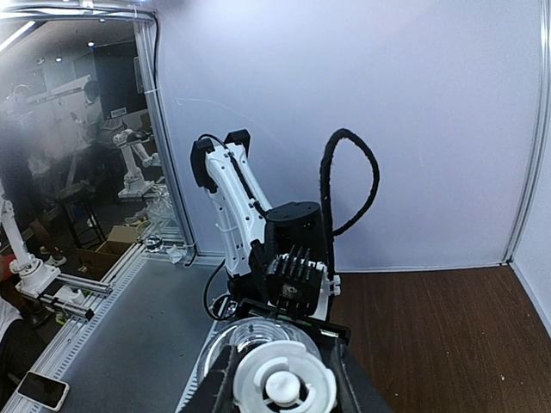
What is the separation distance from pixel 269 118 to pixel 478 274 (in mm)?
706

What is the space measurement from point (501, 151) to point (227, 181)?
67.9 cm

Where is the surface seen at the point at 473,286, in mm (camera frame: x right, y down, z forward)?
(520, 218, 643)

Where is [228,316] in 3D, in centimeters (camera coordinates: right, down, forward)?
(-12.4, 27.0, 66.5)

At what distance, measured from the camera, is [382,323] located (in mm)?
605

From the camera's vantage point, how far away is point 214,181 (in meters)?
0.471

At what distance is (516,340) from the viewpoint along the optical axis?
1.520ft

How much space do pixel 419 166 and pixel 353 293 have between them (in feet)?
1.179

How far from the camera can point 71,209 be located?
8.639 feet

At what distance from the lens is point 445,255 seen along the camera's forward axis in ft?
2.512

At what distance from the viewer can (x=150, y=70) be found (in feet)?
2.121

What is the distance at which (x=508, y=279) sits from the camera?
629 mm

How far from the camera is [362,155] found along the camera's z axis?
689 mm

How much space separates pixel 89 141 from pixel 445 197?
3782 millimetres

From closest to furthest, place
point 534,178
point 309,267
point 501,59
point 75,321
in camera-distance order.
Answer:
1. point 309,267
2. point 501,59
3. point 534,178
4. point 75,321

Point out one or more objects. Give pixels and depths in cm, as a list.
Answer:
- white round cap (284,385): 7.6 cm

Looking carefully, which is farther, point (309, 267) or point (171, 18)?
point (171, 18)

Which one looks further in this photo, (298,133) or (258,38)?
(298,133)
